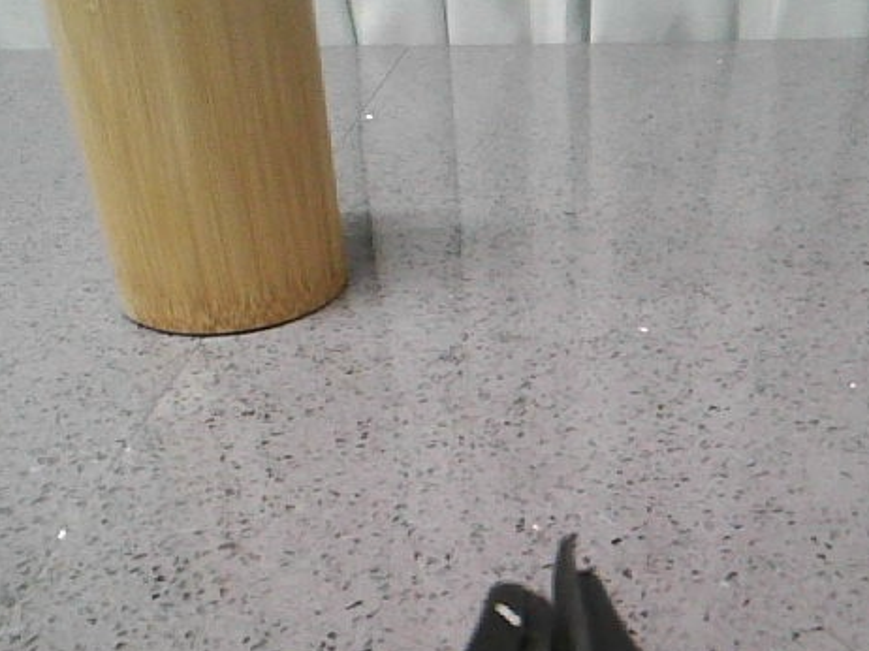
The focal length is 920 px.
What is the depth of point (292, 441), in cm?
25.9
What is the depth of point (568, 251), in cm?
37.1
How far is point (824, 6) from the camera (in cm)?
69.6
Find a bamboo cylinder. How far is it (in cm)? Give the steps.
Pixel: (200, 138)
Endpoints: (83, 157), (327, 126)
Size in pixels = √((327 - 83)² + (157 - 126)²) = 246 px
Actual size ≈ 7.6 cm
Distance from the camera = focal length × actual size / size in pixels = 920 × 7.6 / 246 = 28.4 cm
